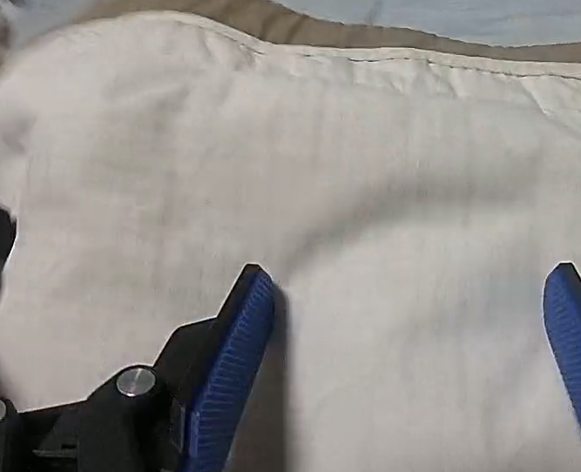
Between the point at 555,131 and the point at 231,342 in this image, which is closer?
the point at 231,342

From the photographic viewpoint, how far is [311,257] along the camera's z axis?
0.485 ft

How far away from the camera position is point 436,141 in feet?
0.505

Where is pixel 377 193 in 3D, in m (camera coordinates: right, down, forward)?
(0.025, -0.012, 0.151)

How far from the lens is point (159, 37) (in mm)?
184

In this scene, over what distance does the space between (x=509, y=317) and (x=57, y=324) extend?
0.136m

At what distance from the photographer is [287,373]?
0.132 m

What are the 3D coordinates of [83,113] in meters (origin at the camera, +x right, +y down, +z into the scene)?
(-0.078, -0.041, 0.185)

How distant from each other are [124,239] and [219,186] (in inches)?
1.41

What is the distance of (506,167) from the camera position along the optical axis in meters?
0.147

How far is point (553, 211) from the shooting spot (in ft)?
0.454

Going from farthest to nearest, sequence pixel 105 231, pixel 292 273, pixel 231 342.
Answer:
pixel 105 231 → pixel 292 273 → pixel 231 342

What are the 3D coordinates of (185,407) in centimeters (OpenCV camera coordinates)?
(-1.8, 2.8, 8.2)

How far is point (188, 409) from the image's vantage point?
82mm

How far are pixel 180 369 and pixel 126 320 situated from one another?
6.4 cm

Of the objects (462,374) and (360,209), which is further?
(360,209)

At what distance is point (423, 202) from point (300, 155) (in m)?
0.039

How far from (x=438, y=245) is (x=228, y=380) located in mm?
72

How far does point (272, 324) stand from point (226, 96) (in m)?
0.077

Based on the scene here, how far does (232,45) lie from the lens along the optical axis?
0.580ft

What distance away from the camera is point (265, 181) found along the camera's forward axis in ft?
0.522

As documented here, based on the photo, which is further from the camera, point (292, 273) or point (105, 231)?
point (105, 231)

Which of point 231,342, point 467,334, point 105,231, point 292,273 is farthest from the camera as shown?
point 105,231
